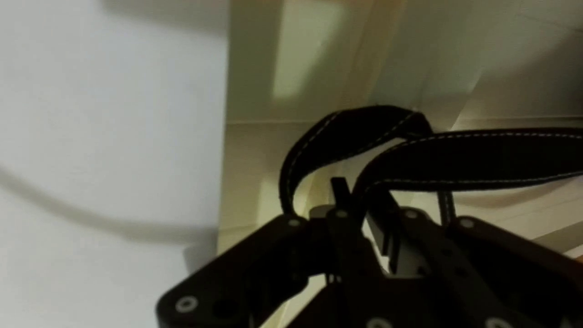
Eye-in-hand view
measured depth of point x=532, y=115: 322 millimetres
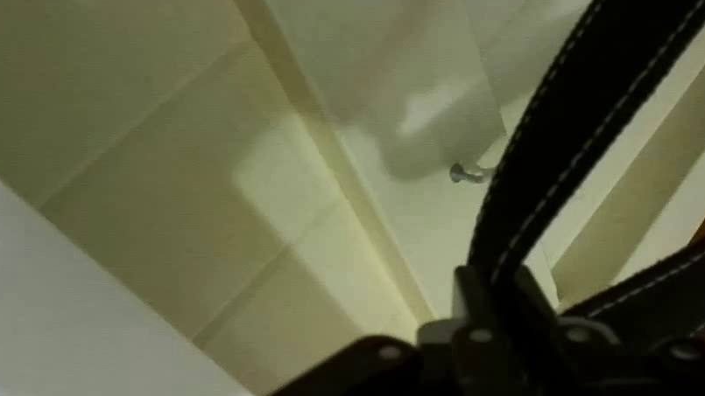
measured depth of point x=247, y=156: 262 millimetres
